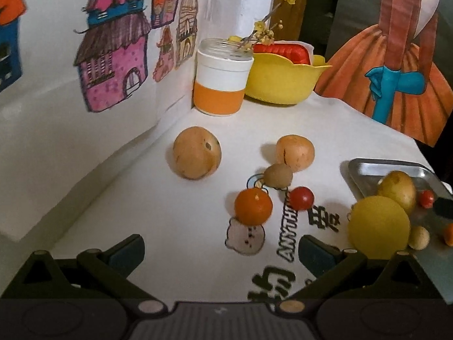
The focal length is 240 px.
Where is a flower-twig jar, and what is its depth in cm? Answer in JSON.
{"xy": [223, 66], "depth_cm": 30.5}
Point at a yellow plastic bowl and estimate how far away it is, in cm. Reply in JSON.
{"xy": [276, 80], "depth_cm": 37.3}
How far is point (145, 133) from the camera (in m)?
0.26
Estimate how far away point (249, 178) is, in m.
0.26
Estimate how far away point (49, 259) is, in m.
0.08
